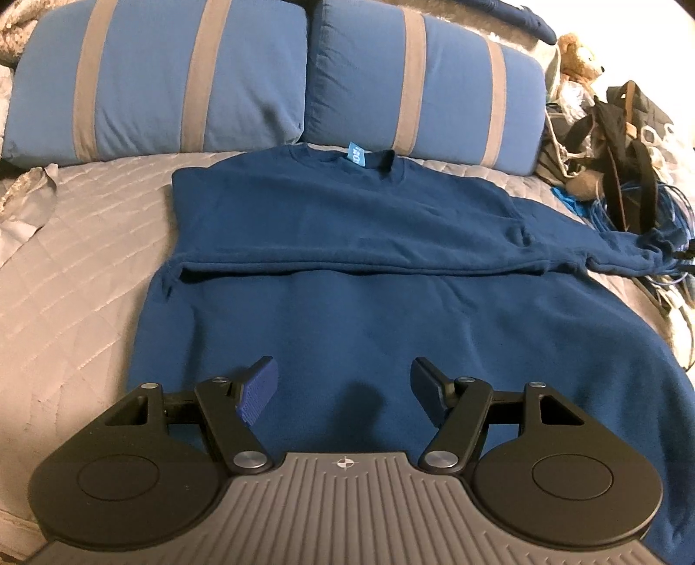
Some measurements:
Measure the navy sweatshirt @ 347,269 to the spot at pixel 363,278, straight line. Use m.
0.014 m
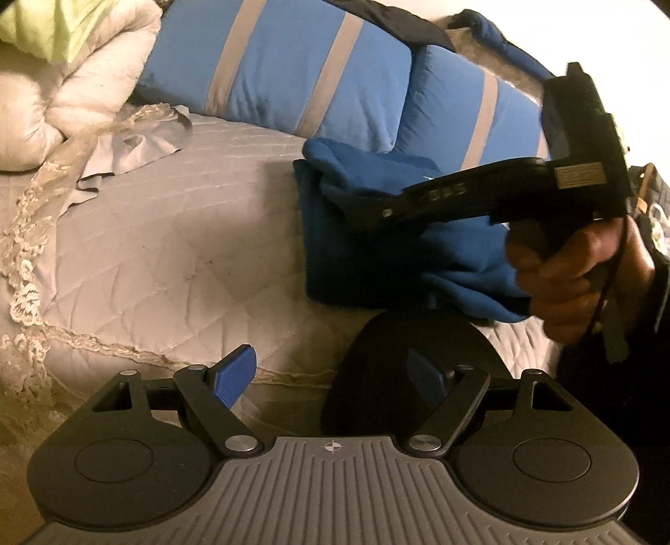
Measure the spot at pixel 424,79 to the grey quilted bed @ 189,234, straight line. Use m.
0.579 m
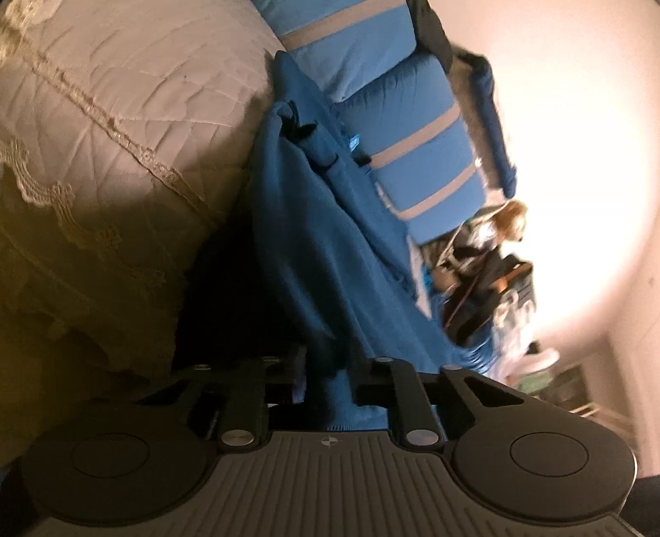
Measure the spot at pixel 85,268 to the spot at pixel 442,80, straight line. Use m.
0.804 m
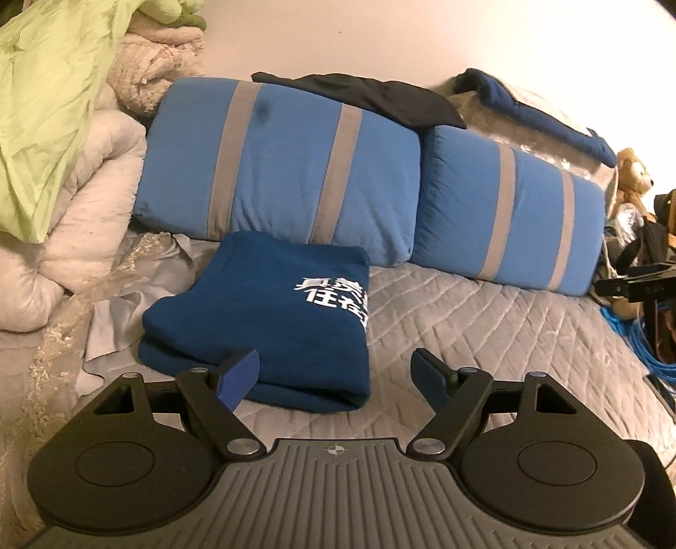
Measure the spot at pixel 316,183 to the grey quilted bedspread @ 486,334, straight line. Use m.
0.382 m
